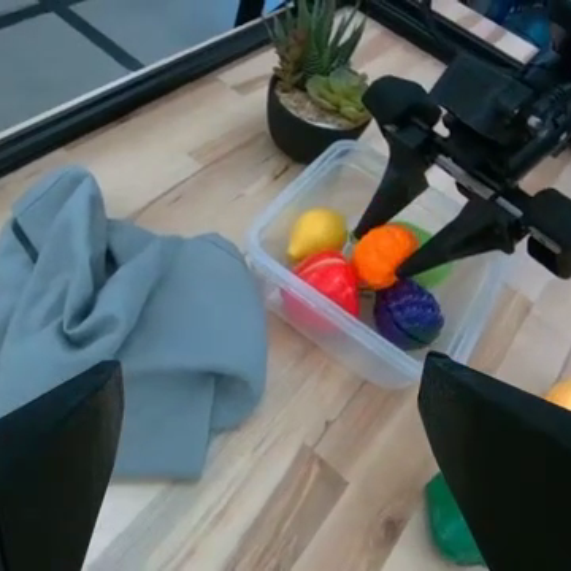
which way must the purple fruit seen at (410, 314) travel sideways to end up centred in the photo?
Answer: Left.
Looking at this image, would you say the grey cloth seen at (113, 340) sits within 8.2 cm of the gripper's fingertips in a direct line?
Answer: No.
